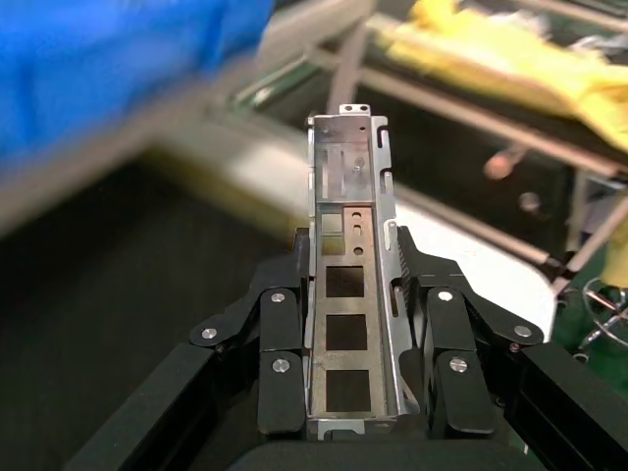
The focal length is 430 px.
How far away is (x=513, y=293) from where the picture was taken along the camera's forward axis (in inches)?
19.57

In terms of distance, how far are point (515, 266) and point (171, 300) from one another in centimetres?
41.0

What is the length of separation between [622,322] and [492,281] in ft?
4.417

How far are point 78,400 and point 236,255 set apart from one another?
196mm

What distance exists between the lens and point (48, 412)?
333 millimetres

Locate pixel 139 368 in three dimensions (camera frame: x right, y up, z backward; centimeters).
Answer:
(-14.9, -11.4, -36.9)

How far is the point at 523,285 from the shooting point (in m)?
0.511

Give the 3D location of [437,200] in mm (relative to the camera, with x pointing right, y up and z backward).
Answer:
(338, 95, -1161)

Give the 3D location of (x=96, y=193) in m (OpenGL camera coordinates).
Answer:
(-0.241, 0.046, -0.481)

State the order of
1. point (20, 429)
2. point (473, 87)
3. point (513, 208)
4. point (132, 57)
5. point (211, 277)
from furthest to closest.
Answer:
point (513, 208), point (473, 87), point (211, 277), point (20, 429), point (132, 57)

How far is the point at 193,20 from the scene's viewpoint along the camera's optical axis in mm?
232

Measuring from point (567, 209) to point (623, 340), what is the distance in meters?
0.671

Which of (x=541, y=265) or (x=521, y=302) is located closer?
(x=521, y=302)

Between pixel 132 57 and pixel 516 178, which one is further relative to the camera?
pixel 516 178

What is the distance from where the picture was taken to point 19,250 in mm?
418

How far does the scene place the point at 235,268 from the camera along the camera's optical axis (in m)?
0.454

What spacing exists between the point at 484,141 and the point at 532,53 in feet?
1.852

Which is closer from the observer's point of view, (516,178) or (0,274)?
(0,274)

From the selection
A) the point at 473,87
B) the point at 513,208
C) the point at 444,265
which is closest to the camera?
the point at 444,265

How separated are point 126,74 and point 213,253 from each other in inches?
10.40

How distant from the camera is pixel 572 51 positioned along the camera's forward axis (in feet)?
3.308

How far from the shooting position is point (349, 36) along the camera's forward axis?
599mm

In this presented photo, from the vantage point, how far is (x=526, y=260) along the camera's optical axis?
103.4 centimetres
